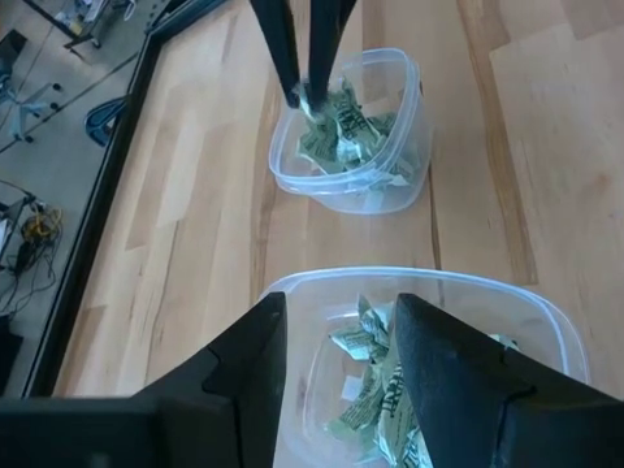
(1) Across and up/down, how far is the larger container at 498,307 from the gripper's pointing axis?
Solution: 0.080 meters right, then 0.042 meters down
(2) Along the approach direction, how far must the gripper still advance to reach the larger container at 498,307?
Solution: roughly 0.076 meters
